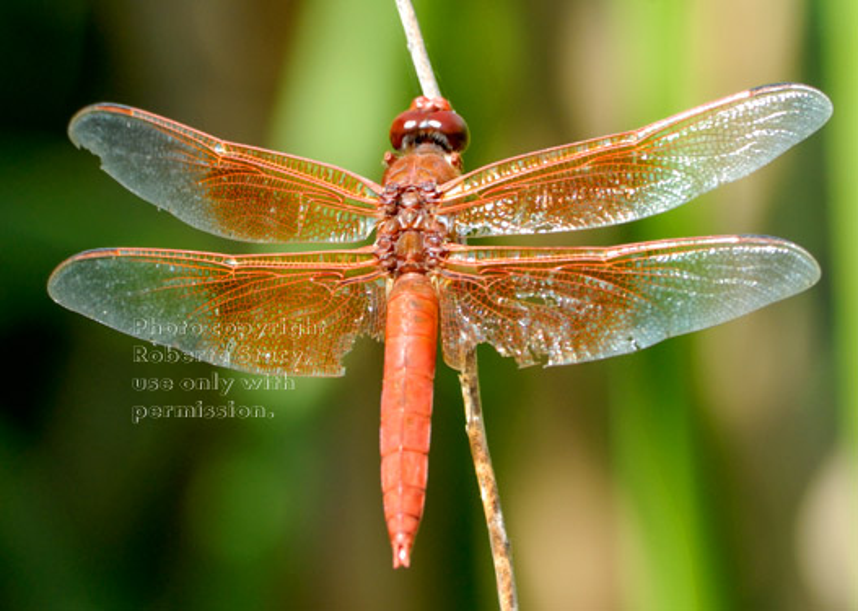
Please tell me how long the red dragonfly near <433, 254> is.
8.2 cm
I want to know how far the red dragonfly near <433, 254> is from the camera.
12.6 cm
